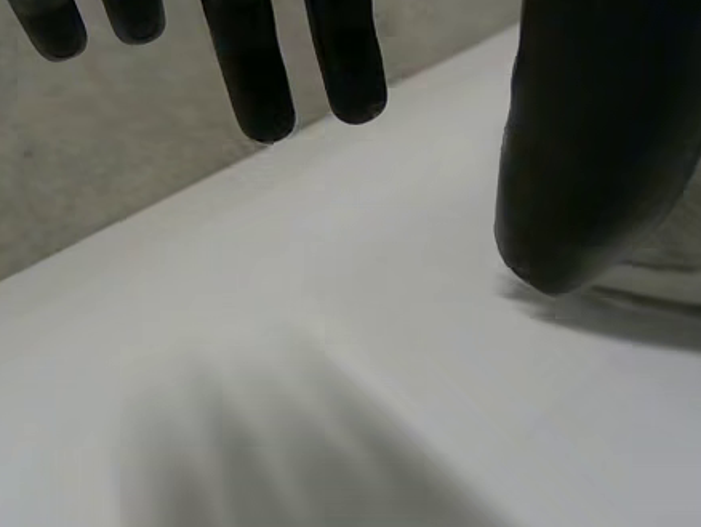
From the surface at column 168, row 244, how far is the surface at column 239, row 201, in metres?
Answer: About 0.078m apart.
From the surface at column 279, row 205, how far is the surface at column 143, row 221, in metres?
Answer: About 0.174m apart.
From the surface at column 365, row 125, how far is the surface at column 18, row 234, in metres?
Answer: About 0.364m apart.
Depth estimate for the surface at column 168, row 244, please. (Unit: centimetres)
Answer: Estimated at 53.1cm.
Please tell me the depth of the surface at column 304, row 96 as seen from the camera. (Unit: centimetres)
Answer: The camera is 71.1cm from the surface at column 304, row 96.
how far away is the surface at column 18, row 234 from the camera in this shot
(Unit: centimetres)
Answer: The surface at column 18, row 234 sits about 60.8cm away.
